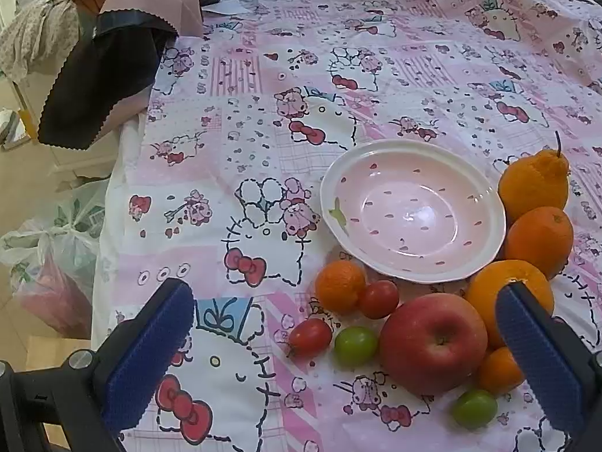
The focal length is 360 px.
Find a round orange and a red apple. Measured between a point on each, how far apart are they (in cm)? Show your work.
Round orange: at (342, 281), depth ≈ 28.4 cm
Red apple: at (433, 341), depth ≈ 22.6 cm
Gap across the image ≈ 7.0 cm
Depth gap = 28.4 - 22.6 = 5.8 cm
Distance = √(gap across the image² + depth gap²) = √(7.0² + 5.8²) = 9.1 cm
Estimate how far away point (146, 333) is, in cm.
7.7
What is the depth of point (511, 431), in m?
0.208
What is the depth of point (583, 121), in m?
0.529
